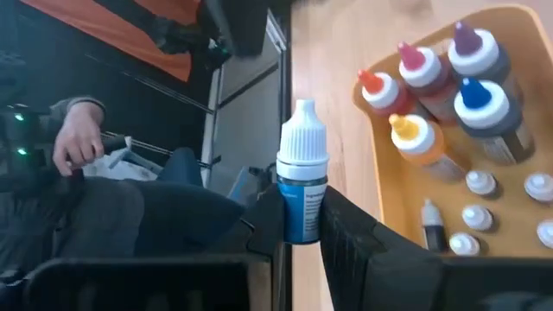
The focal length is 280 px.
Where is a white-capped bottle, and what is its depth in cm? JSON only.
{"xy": [538, 184], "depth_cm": 18.6}
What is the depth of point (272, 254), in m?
0.063
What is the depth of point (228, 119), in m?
2.475
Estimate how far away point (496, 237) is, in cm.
22.6
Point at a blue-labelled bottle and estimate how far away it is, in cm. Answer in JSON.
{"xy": [302, 155], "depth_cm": 9.1}
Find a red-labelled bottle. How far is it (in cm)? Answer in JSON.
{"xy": [389, 98], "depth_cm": 23.8}
